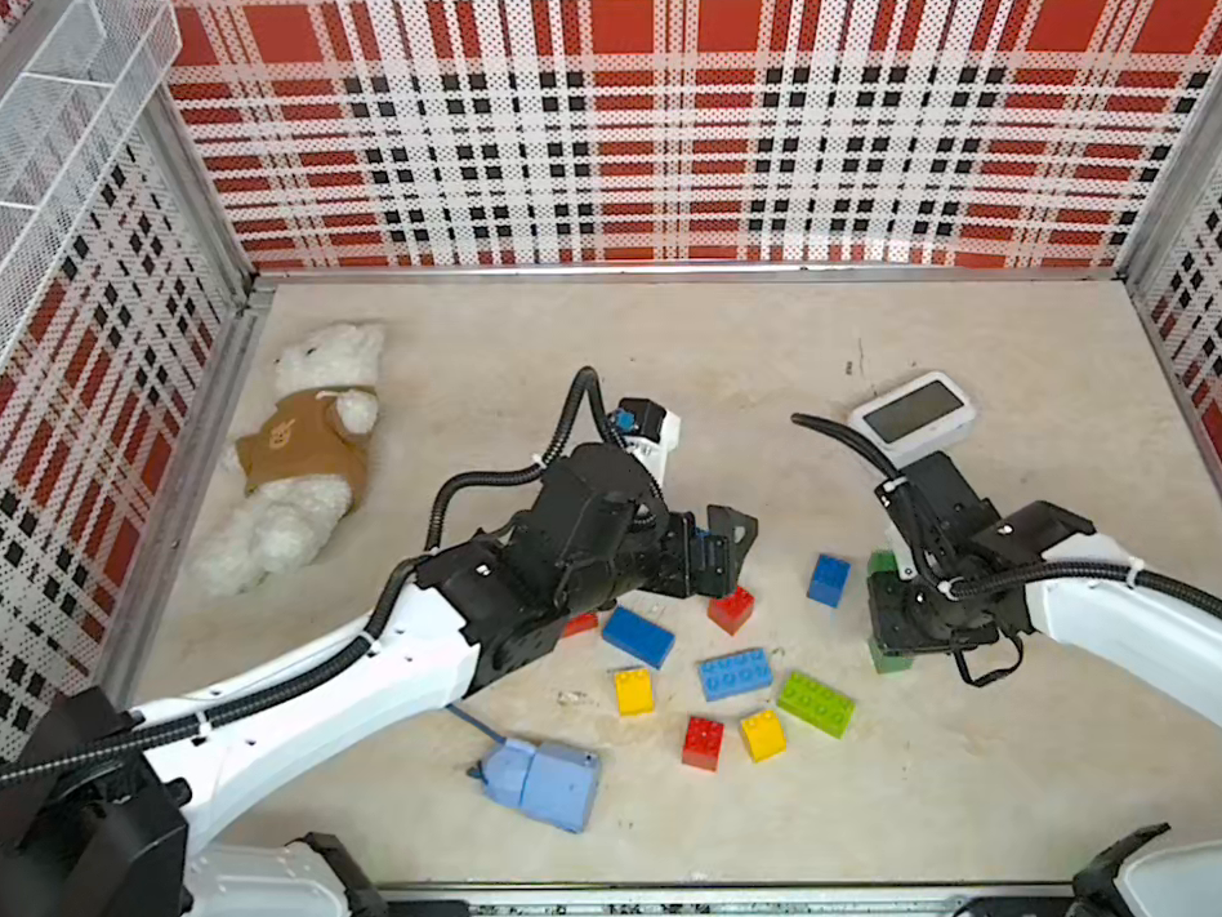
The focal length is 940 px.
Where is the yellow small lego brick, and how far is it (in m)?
(762, 733), 0.848 m
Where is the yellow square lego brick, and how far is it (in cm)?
(634, 690), 86.7 cm
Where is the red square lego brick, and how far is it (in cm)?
(704, 742), 81.9 cm
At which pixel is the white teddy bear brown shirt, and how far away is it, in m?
(300, 472), 0.948 m
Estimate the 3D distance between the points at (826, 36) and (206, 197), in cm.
76.1
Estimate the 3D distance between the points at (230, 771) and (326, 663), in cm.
7.1
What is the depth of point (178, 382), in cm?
113.9
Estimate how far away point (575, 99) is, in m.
1.091
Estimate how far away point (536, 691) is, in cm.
89.2
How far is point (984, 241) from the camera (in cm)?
125.6
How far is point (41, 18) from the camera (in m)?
0.853
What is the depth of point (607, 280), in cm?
128.2
